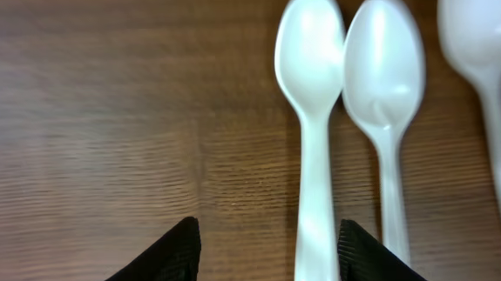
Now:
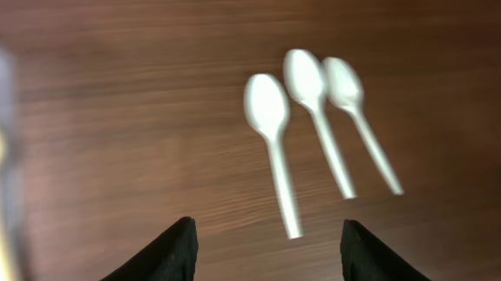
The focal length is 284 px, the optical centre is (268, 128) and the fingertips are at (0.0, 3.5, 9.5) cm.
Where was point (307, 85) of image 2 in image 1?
[479, 31]
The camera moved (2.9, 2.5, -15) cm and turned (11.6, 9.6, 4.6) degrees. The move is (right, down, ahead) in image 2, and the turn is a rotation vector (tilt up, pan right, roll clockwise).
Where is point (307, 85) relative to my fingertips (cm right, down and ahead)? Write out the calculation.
Same point in image 1: (479, 31)
Lens distortion: small
Without the rotation = (479, 31) rotated by (-11.6, -9.6, -4.6) degrees = (400, 86)
Parallax in x = 400 - 307 = 93 px
Pixels from centre = 400 - 268 = 132 px
Depth = (focal length * move right - pixels from centre * move ahead) / parallax = (284 * 2.9 - 132 * (-15)) / 93 = (823.6 - (-1980)) / 93 = 2803.6 / 93 = 30.1 cm
Right of the camera = (x - centre x) * depth / focal length = (307 - 268) * 30.1 / 284 = 4.1 cm
Down from the camera = (y - centre y) * depth / focal length = (85 - 128) * 30.1 / 284 = -4.6 cm
Offset = (right, down, depth) - fingertips = (4.1, -4.6, 30.1) - (0.0, 3.5, 9.5) = (4.1, -8.1, 20.6) cm
Would closing now pinch that exact spot? no
